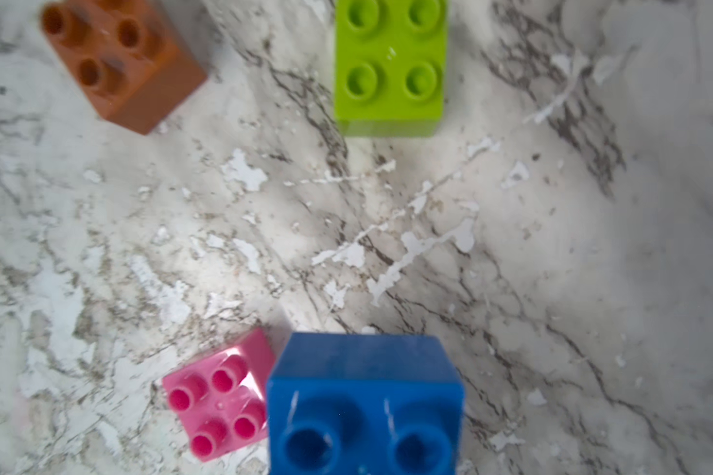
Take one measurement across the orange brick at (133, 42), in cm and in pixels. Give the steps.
Physical span ≈ 3.2 cm
Edge pixels: (77, 83), (167, 18)
Span in the image = √((167 − 77)² + (83 − 18)²) = 111 px
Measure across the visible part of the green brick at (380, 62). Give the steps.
Physical span ≈ 3.2 cm
Edge pixels: (334, 62), (446, 64)
Span in the image = √((446 − 334)² + (64 − 62)²) = 112 px
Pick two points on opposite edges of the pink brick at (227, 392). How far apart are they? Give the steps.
Physical span ≈ 3.0 cm
Edge pixels: (210, 355), (252, 443)
Span in the image = √((252 − 210)² + (443 − 355)²) = 98 px
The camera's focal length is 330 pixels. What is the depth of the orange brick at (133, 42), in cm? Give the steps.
Distance from the camera = focal length × physical span / span in the image = 330 × 3.2 / 111 = 9.5 cm
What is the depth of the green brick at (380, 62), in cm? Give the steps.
Distance from the camera = focal length × physical span / span in the image = 330 × 3.2 / 112 = 9.4 cm
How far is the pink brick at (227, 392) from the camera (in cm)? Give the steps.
Distance from the camera = focal length × physical span / span in the image = 330 × 3.0 / 98 = 10.1 cm
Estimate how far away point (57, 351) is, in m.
0.13
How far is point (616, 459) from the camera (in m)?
0.12
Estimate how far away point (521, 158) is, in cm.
11.2
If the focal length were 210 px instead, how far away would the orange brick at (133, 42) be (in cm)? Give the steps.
Distance from the camera = focal length × physical span / span in the image = 210 × 3.2 / 111 = 6.1 cm
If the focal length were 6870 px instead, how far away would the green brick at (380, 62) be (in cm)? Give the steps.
Distance from the camera = focal length × physical span / span in the image = 6870 × 3.2 / 112 = 196.3 cm
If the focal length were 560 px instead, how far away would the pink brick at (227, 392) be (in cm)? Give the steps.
Distance from the camera = focal length × physical span / span in the image = 560 × 3.0 / 98 = 17.1 cm
